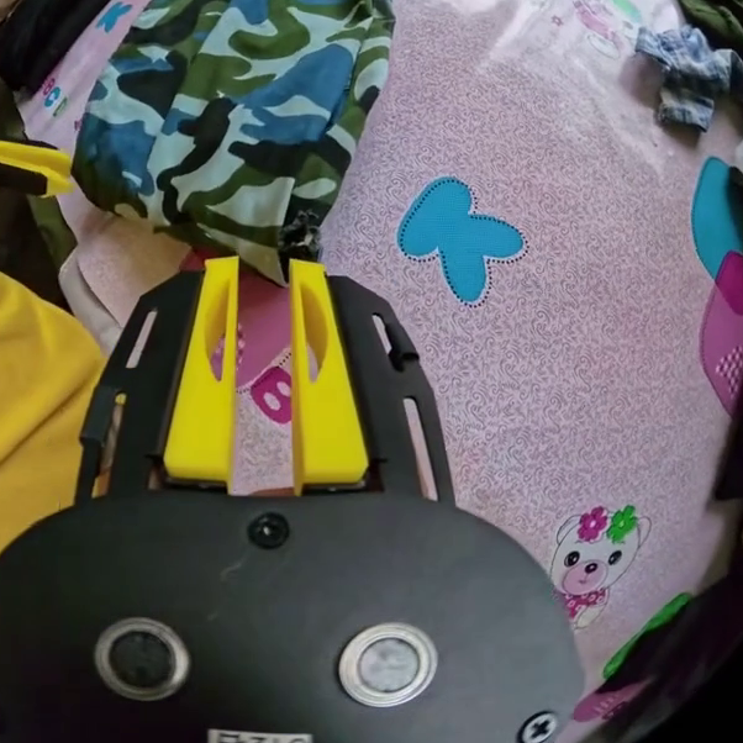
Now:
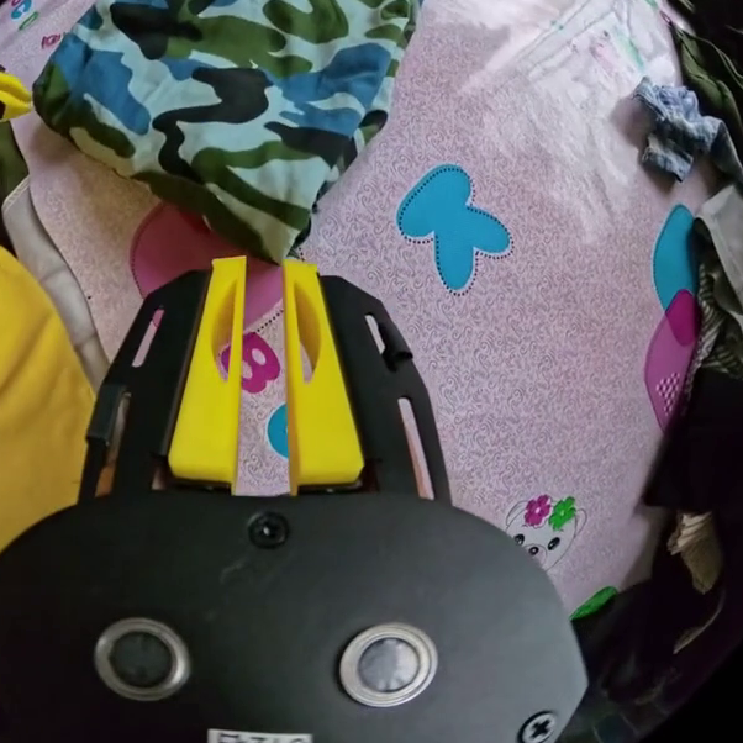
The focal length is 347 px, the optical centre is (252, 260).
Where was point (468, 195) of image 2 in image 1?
[469, 204]
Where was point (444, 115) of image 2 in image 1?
[432, 129]
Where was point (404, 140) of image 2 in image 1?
[395, 163]
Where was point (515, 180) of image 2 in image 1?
[519, 177]
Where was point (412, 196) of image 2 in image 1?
[410, 216]
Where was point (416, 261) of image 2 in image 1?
[424, 279]
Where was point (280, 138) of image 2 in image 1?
moved
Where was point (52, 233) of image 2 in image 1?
[99, 294]
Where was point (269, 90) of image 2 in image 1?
moved
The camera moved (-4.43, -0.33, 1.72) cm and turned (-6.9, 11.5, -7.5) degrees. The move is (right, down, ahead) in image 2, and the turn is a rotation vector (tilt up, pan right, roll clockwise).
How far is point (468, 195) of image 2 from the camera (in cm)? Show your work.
Match in image 1: (469, 204)
Lens distortion: too large to triangulate
Depth ≈ 23.0 cm
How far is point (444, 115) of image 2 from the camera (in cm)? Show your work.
Match in image 1: (432, 129)
Lens distortion: too large to triangulate
Depth ≈ 23.7 cm
